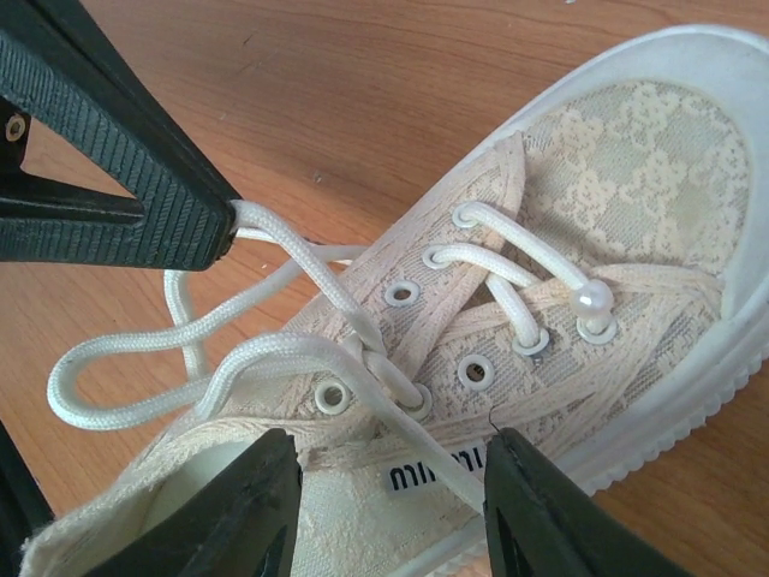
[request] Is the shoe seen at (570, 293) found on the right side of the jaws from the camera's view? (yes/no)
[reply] Yes
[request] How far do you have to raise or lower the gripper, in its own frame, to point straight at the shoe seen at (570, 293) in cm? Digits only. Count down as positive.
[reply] -2.2
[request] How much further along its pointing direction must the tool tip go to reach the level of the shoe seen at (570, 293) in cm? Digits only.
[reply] 2.9
